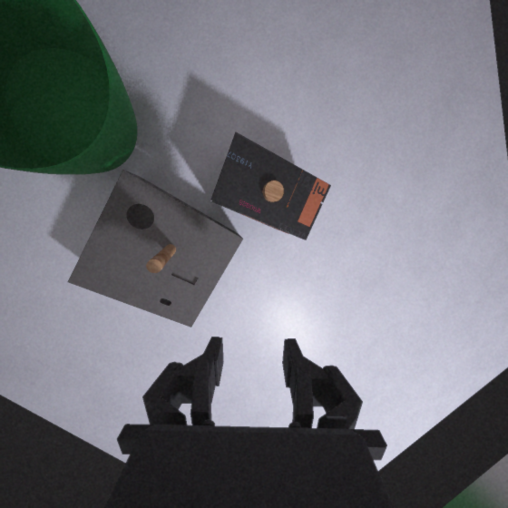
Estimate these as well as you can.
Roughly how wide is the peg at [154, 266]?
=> 1.0 centimetres.
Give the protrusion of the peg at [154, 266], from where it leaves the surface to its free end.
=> 5.3 centimetres.
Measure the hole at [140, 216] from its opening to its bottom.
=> 1.4 centimetres.
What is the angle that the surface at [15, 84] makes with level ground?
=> 0°.
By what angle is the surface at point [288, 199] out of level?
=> 0°.
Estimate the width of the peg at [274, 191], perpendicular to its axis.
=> 1.7 centimetres.
